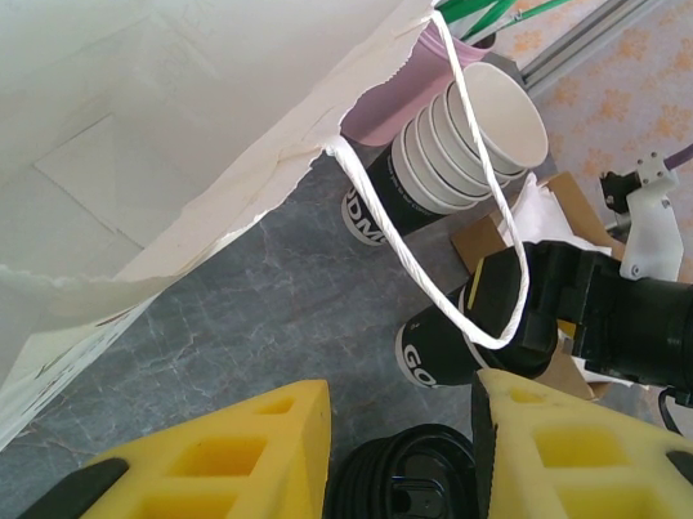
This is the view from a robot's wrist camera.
- Looking at the image, is the white paper bag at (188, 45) situated on the gripper's left or right?
(A) left (B) right
- (A) left
- In its own camera frame, must the tool tip rise or drop to point straight at the white paper bag?
(A) up (B) down
- (A) up
